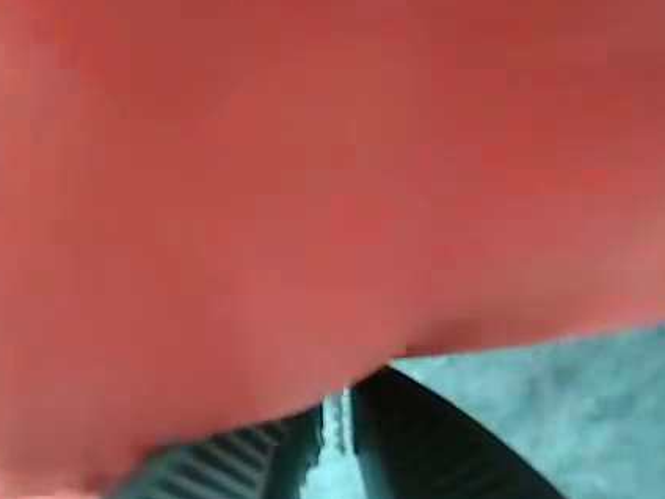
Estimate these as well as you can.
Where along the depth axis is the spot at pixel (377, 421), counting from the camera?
0.107 m
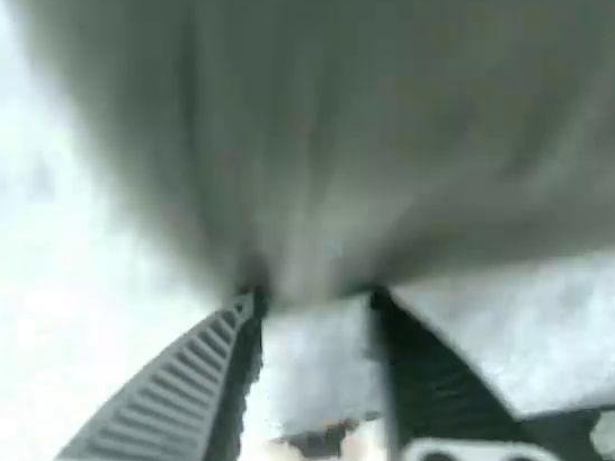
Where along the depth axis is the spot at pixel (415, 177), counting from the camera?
0.126 m
